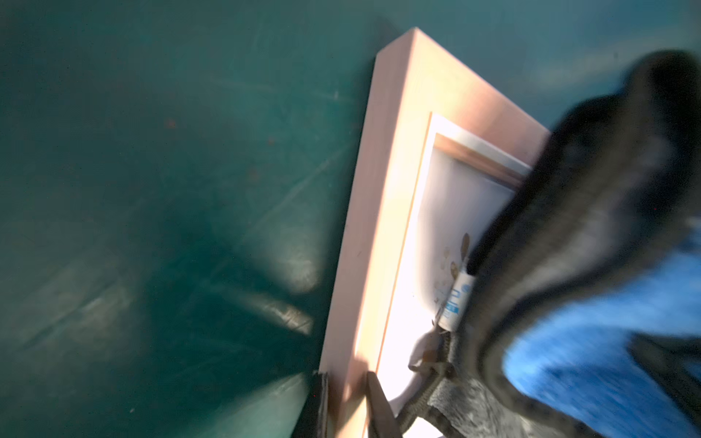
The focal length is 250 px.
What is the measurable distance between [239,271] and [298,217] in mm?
25

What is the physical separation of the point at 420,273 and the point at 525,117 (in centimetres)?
7.1

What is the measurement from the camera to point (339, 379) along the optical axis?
3.27 inches

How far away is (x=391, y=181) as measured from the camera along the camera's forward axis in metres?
0.074

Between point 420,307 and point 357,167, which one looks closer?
point 357,167

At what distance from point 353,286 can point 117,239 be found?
6.7 centimetres

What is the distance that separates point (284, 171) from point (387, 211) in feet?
0.116

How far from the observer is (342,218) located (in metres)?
0.092

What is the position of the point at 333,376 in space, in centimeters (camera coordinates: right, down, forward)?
(-0.5, 5.0, 8.6)

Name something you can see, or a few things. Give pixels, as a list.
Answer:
- small white tag [456, 299]

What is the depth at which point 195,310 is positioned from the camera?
7.6cm

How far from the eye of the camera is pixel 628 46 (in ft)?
0.554

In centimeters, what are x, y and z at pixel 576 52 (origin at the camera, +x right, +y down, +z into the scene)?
(13.3, -9.4, 14.2)

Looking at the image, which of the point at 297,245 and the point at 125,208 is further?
the point at 297,245

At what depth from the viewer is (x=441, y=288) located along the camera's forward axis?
0.113 metres

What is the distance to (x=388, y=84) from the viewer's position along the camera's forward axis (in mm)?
75

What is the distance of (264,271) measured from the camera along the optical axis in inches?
3.27
